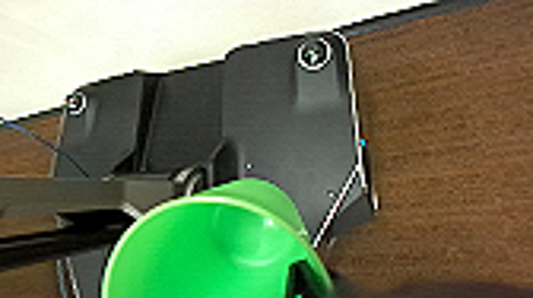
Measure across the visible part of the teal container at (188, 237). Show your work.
Actual size: about 8.0 cm
Opposite edges: (122, 237), (306, 237)
Size in the image = 306 - 122 = 184 px
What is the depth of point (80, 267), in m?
0.544
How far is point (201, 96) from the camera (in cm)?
58.9
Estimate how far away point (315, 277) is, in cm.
11.4
